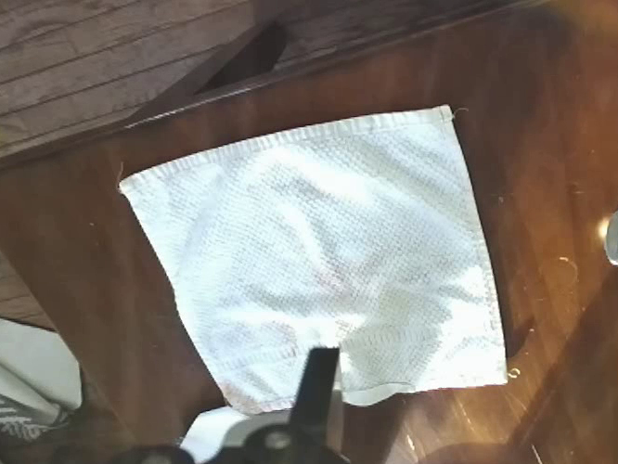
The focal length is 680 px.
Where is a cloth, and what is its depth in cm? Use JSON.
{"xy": [309, 223], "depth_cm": 57.4}
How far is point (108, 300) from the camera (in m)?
0.654
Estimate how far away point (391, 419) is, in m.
0.696
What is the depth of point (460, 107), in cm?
50.8
